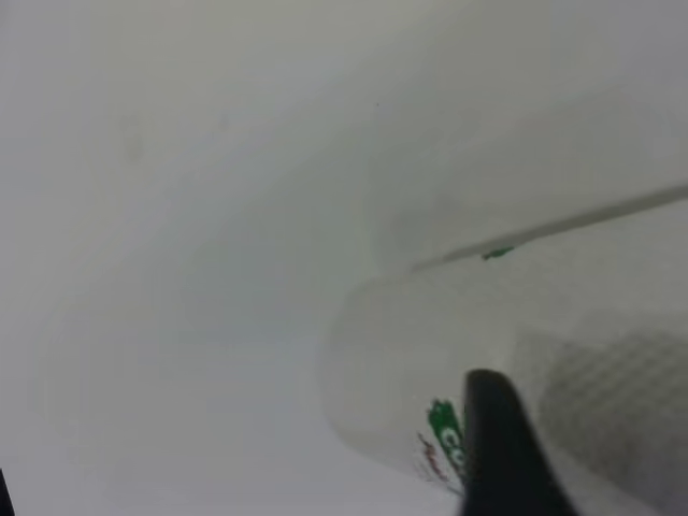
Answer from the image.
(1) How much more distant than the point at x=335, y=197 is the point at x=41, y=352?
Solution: 0.207 m
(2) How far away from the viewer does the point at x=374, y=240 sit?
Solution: 0.267 m
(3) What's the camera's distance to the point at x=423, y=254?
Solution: 0.252 m
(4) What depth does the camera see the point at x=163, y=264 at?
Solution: 0.365 m
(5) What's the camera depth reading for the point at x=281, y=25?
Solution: 0.279 m
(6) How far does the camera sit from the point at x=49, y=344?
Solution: 0.472 m
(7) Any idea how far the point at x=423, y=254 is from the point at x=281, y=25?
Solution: 0.115 m
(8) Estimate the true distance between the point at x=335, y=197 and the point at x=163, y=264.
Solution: 0.135 m
